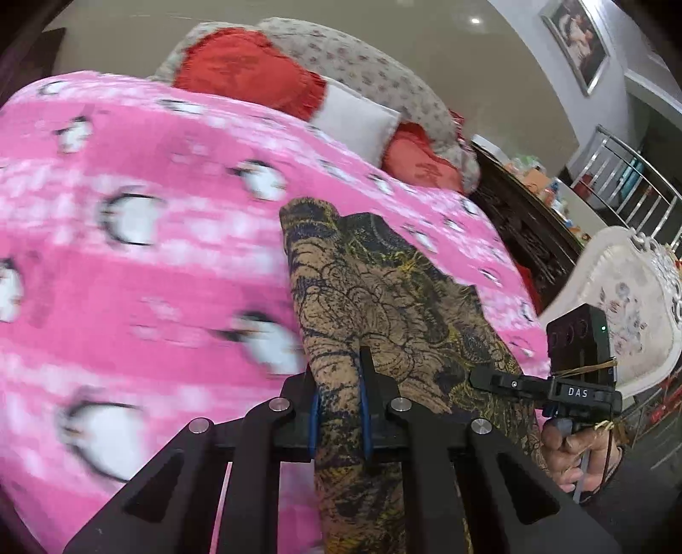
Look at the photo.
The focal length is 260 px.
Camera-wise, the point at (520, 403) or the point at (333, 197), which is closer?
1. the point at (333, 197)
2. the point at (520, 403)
2
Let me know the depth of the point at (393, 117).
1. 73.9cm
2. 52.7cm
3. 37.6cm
1
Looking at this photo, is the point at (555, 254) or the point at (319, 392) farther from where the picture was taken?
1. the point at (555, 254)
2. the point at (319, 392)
1
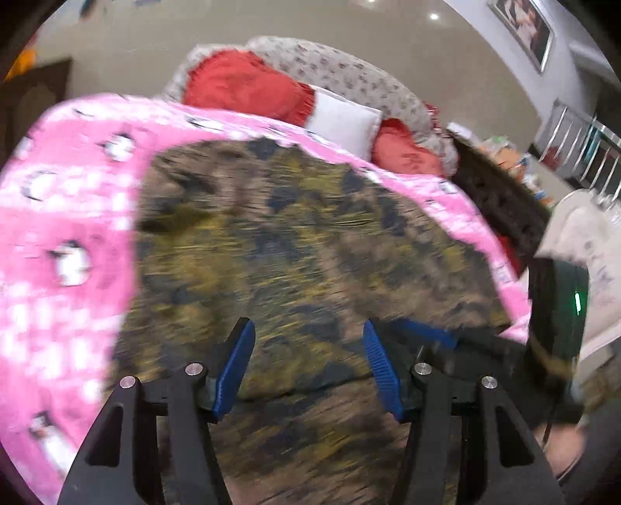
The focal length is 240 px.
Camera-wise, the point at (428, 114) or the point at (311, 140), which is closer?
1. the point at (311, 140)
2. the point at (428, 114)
1
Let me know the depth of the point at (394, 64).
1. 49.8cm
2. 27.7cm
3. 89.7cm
3
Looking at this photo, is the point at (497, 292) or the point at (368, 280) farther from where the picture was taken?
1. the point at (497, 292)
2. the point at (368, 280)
1
